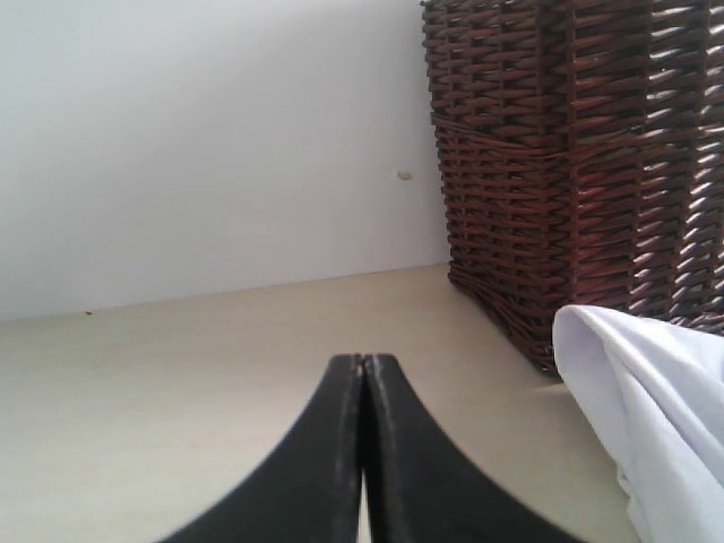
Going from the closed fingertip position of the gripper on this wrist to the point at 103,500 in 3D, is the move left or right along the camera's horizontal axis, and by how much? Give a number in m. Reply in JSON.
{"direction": "left", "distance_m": 0.185}

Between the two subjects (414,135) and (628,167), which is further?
(414,135)

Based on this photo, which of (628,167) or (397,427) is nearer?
(397,427)

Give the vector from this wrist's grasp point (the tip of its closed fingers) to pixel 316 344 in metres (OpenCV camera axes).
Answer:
(-0.046, 0.068, 0.447)

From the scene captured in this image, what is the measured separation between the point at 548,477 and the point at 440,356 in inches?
6.48

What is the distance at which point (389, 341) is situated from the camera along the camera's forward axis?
557 millimetres

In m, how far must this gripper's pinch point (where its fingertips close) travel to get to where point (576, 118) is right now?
0.32

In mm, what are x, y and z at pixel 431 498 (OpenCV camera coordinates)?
(9, 30, 67)

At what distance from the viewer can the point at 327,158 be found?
2.167 feet

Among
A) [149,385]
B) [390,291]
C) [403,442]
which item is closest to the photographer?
[403,442]

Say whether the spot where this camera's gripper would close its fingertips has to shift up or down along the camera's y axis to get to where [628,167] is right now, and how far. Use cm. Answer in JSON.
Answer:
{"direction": "up", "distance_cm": 8.8}

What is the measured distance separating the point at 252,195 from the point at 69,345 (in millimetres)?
263

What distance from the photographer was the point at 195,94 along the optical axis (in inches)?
24.37

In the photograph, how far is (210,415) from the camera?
0.48m

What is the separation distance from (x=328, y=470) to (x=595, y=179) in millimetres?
379

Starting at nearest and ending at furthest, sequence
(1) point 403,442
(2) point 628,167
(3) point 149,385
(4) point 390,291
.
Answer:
(1) point 403,442
(2) point 628,167
(3) point 149,385
(4) point 390,291

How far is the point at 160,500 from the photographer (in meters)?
0.40

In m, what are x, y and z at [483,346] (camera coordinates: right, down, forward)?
(0.117, 0.095, 0.529)

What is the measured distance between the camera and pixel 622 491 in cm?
35.5

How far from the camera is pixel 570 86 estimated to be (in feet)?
1.22

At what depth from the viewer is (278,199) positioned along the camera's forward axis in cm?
67.3

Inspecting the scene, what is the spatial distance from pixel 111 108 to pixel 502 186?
43.0 centimetres

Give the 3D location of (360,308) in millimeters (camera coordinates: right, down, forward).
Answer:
(0, 70, 628)

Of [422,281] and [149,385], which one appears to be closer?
[149,385]

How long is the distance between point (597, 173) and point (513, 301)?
0.509ft

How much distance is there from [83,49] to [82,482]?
0.43 metres

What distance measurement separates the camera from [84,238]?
0.67 meters
